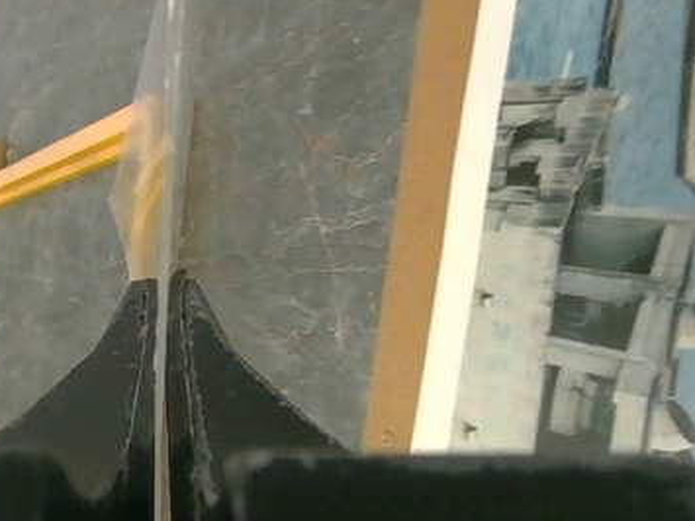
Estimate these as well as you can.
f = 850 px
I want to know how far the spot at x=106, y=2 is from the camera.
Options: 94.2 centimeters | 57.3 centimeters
57.3 centimeters
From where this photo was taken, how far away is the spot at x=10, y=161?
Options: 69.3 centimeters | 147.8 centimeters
69.3 centimeters
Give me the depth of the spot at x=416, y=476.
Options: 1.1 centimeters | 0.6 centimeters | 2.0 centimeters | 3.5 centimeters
3.5 centimeters
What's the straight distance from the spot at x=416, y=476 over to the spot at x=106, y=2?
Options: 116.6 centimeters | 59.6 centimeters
59.6 centimeters
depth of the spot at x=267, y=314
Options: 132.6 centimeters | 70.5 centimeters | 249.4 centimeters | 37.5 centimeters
37.5 centimeters
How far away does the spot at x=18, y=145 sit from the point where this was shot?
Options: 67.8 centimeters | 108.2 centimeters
67.8 centimeters
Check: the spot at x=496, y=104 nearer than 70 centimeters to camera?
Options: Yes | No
Yes
